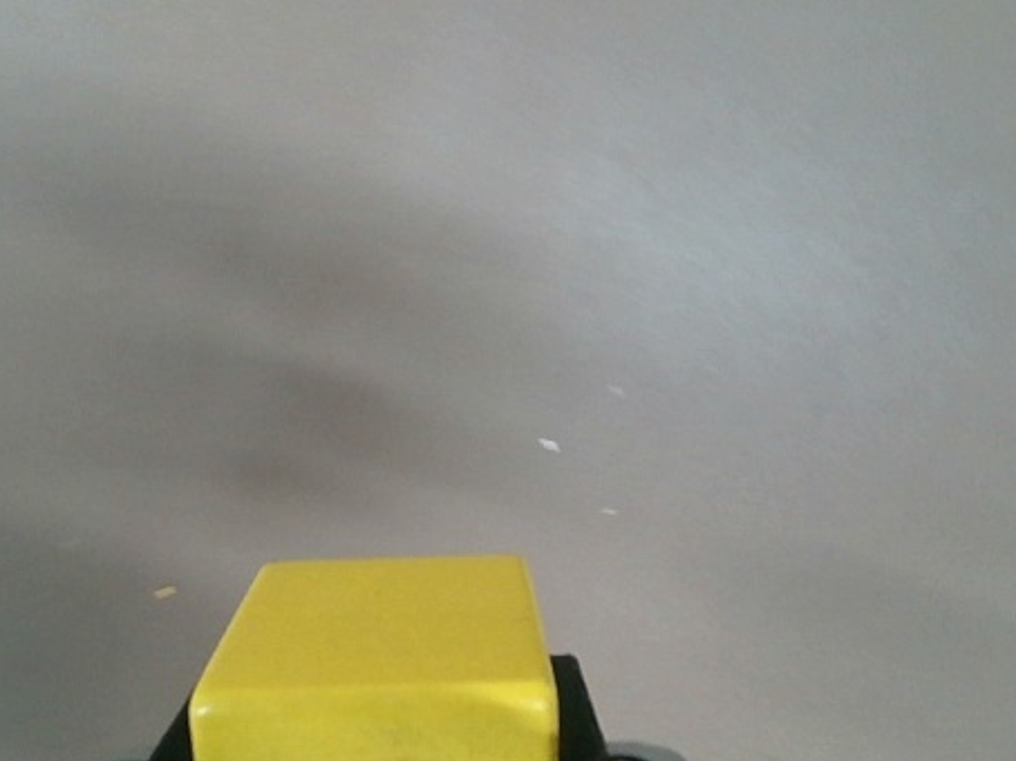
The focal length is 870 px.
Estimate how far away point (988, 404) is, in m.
0.322
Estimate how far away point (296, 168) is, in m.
0.323
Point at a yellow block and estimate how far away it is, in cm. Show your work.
Location: (379, 715)
Edges: (193, 735), (556, 735)
Size in pixels = 556 - 193 = 363 px
Actual size ≈ 4.9 cm
Distance from the camera = focal length × actual size / size in pixels = 870 × 4.9 / 363 = 11.7 cm
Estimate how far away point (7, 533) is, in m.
0.358
